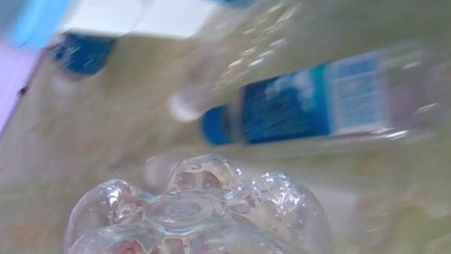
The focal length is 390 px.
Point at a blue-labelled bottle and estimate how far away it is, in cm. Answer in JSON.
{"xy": [369, 99], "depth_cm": 20.1}
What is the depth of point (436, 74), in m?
0.224
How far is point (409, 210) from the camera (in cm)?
23.9
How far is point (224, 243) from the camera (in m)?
0.081
